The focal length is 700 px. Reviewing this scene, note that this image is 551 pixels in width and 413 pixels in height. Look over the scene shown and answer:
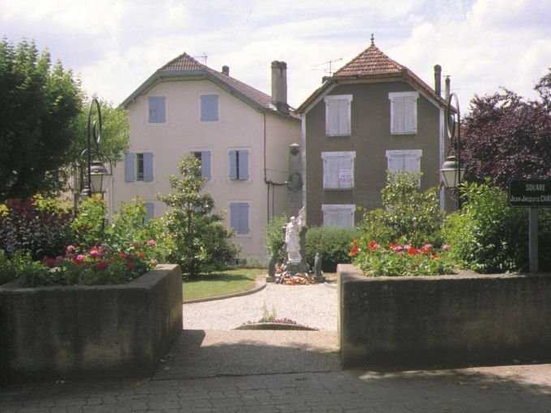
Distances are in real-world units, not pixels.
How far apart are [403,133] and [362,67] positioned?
3795 millimetres

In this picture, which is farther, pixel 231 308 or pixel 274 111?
pixel 274 111

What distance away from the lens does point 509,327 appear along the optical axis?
755 cm

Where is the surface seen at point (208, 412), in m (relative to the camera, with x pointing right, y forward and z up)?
(-0.58, 6.05, -1.77)

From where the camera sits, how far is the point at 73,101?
1829 cm

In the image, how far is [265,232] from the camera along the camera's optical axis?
35510 mm

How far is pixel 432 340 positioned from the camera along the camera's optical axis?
7505 mm

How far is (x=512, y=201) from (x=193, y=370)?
3.89m

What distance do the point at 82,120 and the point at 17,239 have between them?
23160mm

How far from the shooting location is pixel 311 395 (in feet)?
21.5

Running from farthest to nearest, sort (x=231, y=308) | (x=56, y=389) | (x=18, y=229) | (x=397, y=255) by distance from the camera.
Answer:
(x=231, y=308) → (x=18, y=229) → (x=397, y=255) → (x=56, y=389)

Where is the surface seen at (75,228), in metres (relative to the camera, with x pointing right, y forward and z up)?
(-3.06, 10.83, -0.33)

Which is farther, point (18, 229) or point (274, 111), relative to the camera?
point (274, 111)

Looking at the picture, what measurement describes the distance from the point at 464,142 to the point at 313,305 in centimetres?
1681

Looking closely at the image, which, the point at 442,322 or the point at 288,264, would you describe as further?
the point at 288,264

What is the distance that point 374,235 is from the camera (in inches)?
710

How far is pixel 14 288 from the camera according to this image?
7233 mm

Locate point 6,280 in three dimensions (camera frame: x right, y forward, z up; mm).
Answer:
(-2950, 7772, -809)

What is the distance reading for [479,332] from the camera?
753cm

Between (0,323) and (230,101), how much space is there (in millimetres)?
30282

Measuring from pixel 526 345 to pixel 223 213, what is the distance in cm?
2225

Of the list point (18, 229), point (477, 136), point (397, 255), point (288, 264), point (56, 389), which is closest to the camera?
point (56, 389)

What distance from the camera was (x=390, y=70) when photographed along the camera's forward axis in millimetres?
33396
